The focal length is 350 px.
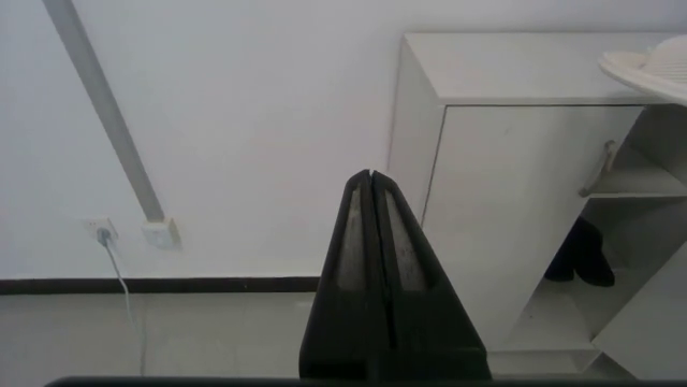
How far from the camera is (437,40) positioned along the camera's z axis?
556mm

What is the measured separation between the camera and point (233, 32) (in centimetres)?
59.4

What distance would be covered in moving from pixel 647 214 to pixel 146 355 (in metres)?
1.201

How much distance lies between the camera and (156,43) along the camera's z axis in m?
0.599

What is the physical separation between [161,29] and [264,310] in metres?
0.743

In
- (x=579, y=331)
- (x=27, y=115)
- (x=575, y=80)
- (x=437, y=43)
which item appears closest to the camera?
(x=575, y=80)

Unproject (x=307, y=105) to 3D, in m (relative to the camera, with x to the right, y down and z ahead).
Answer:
(-0.070, -0.180, 0.684)

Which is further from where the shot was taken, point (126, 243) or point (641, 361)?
point (126, 243)

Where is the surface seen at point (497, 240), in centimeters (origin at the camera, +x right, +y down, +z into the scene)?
(23.9, 6.4, 54.6)

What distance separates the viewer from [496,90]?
0.397 m

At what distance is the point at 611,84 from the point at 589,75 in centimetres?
2.9

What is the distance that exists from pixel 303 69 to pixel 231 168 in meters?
0.274

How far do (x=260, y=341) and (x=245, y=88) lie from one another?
662 millimetres

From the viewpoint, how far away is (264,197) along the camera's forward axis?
82.7cm

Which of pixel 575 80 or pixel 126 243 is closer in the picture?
pixel 575 80

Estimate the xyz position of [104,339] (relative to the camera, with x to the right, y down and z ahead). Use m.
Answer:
(-0.650, 0.381, 0.951)

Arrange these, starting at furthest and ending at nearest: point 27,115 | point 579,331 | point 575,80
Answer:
point 579,331
point 27,115
point 575,80

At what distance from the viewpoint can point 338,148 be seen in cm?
75.0

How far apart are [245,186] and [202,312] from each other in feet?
1.456

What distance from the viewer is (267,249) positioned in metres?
0.949

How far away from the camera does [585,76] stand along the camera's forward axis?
43.6 centimetres

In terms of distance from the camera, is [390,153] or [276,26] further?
[390,153]

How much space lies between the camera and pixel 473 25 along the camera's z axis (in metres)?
0.600
